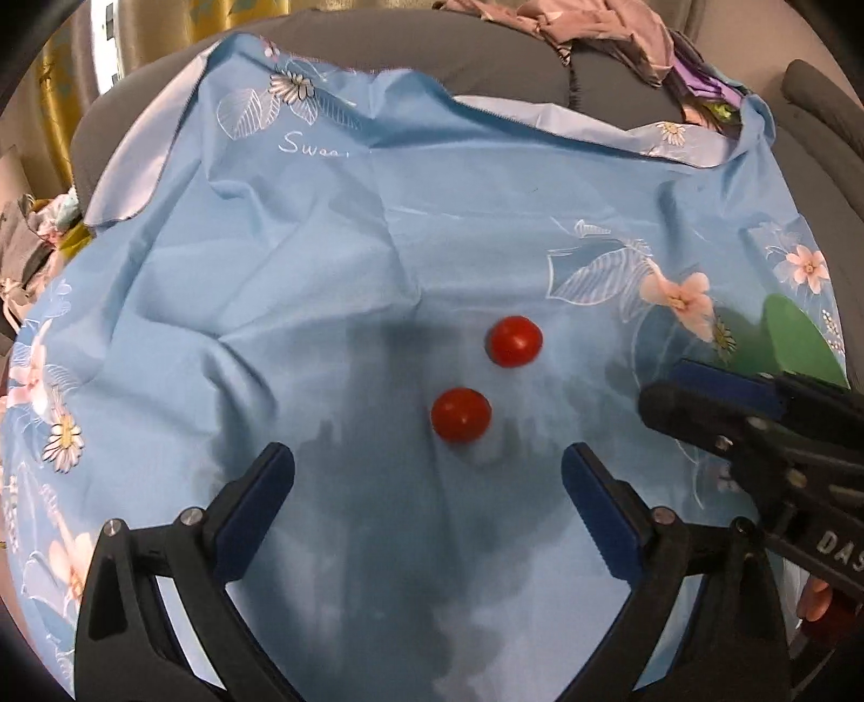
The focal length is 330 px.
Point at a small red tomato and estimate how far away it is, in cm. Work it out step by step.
Pixel: (460, 415)
Edge pixels: (430, 414), (491, 414)
Size in pixels = 491 - 430 = 61 px
Real size ≈ 2.9 cm
Depth = focal length × real size / size in pixels = 330 × 2.9 / 61 = 15.7 cm
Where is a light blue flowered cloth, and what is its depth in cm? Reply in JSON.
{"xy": [295, 269], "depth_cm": 17.9}
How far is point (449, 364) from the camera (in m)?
0.18
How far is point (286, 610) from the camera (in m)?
0.10
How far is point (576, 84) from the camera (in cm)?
34.5
